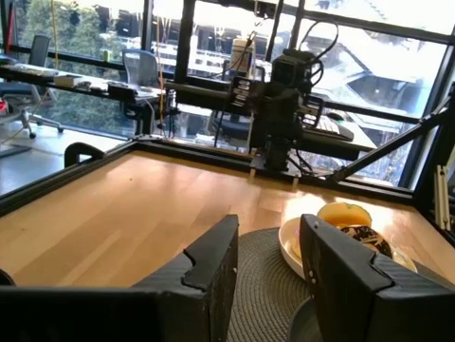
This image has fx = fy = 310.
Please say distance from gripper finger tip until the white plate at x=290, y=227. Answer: Distance is 14.4 in.
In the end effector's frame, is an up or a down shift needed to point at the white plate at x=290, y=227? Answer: Move the gripper down.
